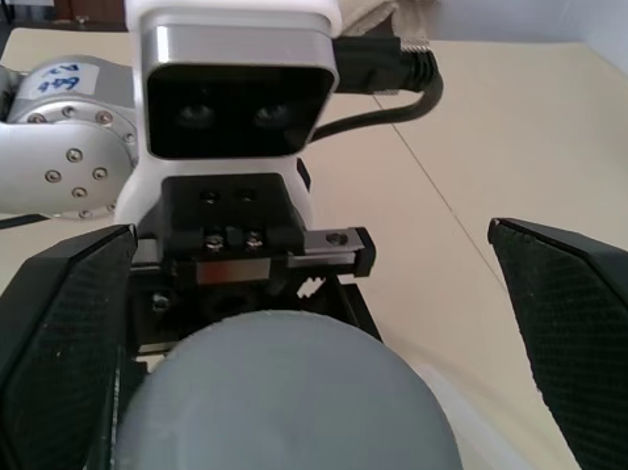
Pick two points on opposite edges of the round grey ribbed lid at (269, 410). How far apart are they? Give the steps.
Actual span ≈ 4.8 cm
Opposite edges: (128, 410), (440, 410)
Span in the image = 440 - 128 = 312 px
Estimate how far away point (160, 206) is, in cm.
14.1
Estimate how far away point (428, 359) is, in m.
0.320
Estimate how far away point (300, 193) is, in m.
0.158
